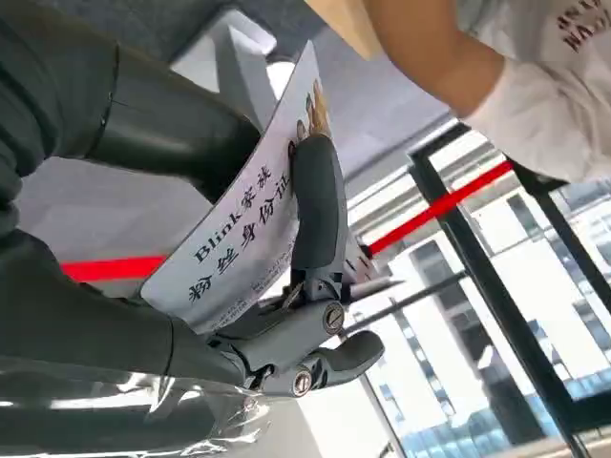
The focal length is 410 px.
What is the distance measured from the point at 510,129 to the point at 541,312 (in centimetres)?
313.4

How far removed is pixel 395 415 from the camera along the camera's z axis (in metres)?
3.788

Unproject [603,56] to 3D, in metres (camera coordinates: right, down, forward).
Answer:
(0.414, -0.239, 0.570)

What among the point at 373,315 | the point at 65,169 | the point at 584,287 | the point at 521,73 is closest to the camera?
the point at 521,73

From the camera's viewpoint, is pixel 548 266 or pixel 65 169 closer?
pixel 65 169

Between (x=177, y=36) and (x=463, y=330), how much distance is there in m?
3.223

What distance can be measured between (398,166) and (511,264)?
3.989ft

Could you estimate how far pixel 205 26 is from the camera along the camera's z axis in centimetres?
132.3

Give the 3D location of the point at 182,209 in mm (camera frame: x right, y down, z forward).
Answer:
(-730, -116, 2454)

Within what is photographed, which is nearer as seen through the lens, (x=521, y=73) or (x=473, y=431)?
(x=521, y=73)

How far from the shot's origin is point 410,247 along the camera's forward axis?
149.67 inches

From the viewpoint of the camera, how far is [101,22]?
46.13 inches

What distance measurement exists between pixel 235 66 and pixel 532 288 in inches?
116.54

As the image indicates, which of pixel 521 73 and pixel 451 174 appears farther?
pixel 451 174

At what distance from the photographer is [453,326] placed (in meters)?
3.599

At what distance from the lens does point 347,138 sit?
2.704 meters

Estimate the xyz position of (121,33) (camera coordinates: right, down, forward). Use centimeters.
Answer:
(-55.2, -58.7, 123.4)

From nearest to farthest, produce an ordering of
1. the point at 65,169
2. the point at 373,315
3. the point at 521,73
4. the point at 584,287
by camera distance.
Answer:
the point at 521,73, the point at 65,169, the point at 584,287, the point at 373,315

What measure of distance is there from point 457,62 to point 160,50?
1.123 meters

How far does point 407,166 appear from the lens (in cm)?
342.5

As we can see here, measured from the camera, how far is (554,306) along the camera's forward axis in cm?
318.3

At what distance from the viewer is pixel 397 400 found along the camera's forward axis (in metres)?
3.792

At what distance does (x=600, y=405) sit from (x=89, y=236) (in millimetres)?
3554
